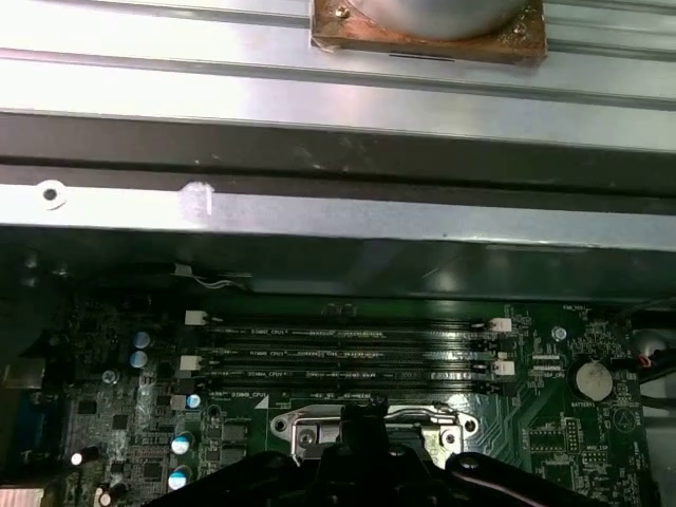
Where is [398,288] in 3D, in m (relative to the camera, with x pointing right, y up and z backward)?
(0.029, -0.014, -0.196)

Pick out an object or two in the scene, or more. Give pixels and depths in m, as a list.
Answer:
- coin battery (590, 378): 0.216 m

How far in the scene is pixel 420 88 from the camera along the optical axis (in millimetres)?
266

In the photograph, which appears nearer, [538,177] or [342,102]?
[538,177]

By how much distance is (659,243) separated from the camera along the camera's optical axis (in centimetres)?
7.5

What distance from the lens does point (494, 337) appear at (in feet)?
0.687

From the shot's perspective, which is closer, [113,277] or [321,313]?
[113,277]

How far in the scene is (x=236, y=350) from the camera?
0.679ft

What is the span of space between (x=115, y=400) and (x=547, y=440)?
0.711 feet

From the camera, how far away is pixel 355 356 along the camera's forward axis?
212 millimetres

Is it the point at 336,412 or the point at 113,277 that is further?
the point at 336,412

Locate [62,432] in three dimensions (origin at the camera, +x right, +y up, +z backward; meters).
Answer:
(-0.128, -0.081, -0.194)

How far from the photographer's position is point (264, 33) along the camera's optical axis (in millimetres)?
266

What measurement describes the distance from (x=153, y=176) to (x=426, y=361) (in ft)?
0.580

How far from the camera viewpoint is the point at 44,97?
239 millimetres

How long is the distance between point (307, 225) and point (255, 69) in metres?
0.223

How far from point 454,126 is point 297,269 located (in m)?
0.154

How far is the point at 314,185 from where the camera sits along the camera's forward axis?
0.234 ft
